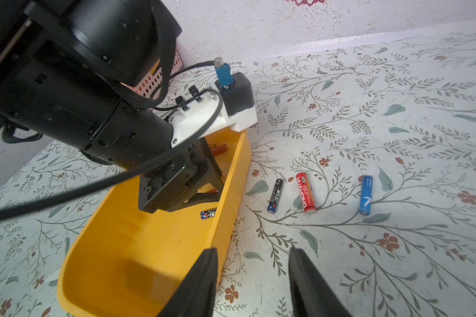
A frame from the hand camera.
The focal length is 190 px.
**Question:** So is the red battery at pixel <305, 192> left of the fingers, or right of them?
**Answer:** right

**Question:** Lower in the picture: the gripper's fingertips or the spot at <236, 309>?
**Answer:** In the picture, the spot at <236, 309> appears lower than the gripper's fingertips.

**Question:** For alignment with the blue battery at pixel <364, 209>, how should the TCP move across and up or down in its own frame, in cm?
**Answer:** To center the blue battery at pixel <364, 209> on the tool axis, the gripper moves 11.8 centimeters to the right and 4.8 centimeters down.

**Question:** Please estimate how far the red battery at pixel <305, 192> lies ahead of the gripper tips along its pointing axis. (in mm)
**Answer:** Something like 116 millimeters.

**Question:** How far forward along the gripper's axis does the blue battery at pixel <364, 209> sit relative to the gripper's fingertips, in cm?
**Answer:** The blue battery at pixel <364, 209> is 9.0 centimeters ahead.

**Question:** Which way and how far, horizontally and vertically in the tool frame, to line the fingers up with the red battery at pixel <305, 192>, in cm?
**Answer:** To center the red battery at pixel <305, 192> on the tool axis, the gripper moves 6.2 centimeters to the right and 4.9 centimeters down.

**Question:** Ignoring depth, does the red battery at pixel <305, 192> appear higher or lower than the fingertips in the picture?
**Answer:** In the picture, the red battery at pixel <305, 192> appears higher than the fingertips.

